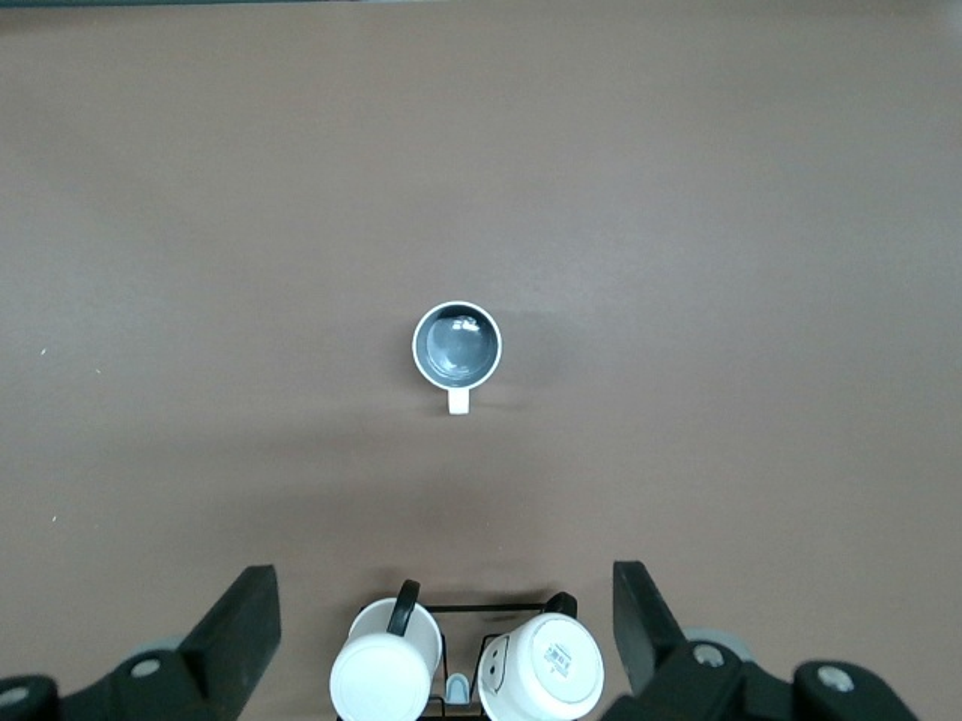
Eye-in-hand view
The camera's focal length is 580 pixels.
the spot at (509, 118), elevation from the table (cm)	0.0
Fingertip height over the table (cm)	47.5
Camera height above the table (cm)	63.6
